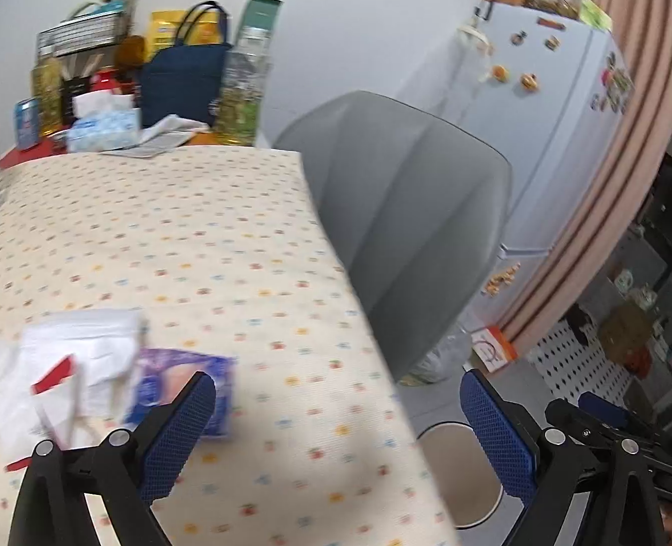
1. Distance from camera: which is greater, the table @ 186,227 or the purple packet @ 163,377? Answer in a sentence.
That's the table.
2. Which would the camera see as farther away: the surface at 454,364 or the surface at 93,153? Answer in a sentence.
My answer is the surface at 454,364.
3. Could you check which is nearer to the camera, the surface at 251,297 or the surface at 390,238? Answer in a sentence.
The surface at 251,297 is closer to the camera.
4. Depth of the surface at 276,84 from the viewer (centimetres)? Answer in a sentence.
The surface at 276,84 sits about 83.5 centimeters away.
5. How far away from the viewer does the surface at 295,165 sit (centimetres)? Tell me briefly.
Close to 51.3 centimeters.
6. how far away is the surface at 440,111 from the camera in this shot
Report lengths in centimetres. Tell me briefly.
103.8 centimeters from the camera.
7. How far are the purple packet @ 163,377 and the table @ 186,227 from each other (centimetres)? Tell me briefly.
Looks like 19.1 centimeters.
